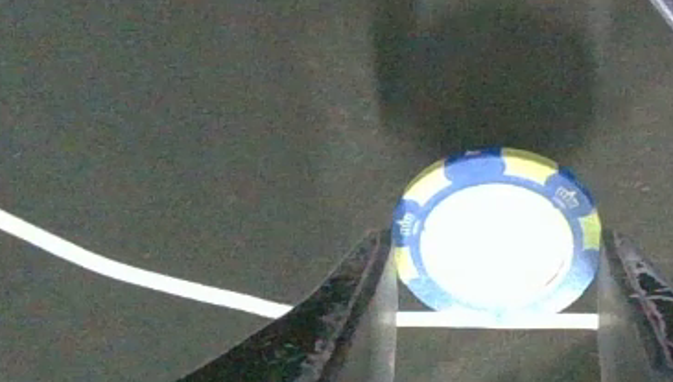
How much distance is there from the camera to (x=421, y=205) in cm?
14.2

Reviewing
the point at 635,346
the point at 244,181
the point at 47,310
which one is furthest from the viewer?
the point at 47,310

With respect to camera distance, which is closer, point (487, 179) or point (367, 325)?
point (367, 325)

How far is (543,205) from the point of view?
0.136m

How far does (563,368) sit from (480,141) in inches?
2.57

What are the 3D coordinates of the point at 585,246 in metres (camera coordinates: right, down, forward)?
(0.045, 0.010, 0.138)

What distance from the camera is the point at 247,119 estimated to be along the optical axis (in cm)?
16.5

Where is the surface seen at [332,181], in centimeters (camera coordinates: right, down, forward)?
(0.0, -0.2, 17.0)

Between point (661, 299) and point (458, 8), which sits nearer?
point (661, 299)

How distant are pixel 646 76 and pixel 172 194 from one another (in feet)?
0.334

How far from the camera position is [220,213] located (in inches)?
7.11

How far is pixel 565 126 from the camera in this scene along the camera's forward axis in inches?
5.93

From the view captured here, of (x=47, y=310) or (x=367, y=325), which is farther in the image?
(x=47, y=310)

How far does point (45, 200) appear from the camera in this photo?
188 mm

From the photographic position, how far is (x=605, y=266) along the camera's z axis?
12.0cm

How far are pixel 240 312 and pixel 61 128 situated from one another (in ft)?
0.185

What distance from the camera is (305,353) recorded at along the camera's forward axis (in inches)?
3.63

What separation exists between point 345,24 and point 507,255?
0.052 m

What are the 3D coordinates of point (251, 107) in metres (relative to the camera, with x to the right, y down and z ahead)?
(-0.016, -0.017, 0.164)

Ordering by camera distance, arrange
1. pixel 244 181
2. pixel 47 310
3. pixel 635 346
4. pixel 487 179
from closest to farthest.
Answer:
pixel 635 346 → pixel 487 179 → pixel 244 181 → pixel 47 310

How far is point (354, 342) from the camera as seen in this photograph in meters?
0.096

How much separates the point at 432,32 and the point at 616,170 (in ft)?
0.154
